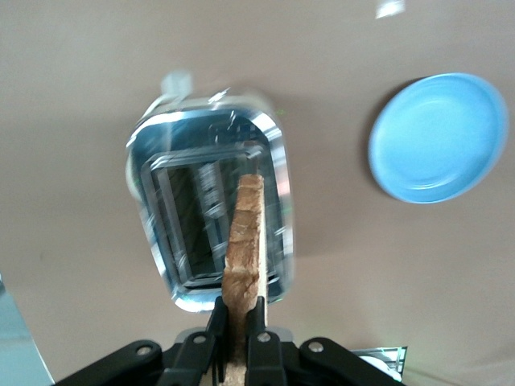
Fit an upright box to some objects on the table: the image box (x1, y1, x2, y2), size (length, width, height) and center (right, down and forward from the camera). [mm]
blue plate: [369, 73, 509, 203]; [196, 195, 22]; [271, -79, 474] mm

